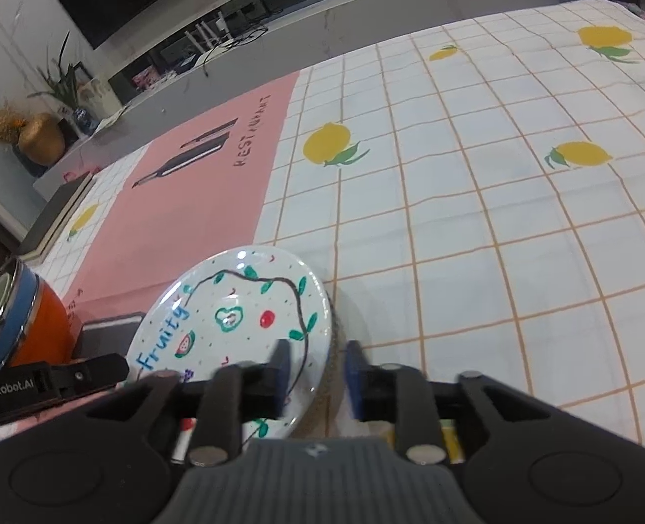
### Compare the depth of the lemon-print tablecloth at (x=472, y=203) and the point at (x=56, y=31); which is closer to the camera?
lemon-print tablecloth at (x=472, y=203)

### Give the depth of the point at (x=311, y=39) relative to the camera. (Unit: inches)
52.8

### What depth would a depth sensor at the camera report for the point at (x=115, y=24) in inches?
53.6

### Where in the image can you see a plate?
(x=234, y=314)

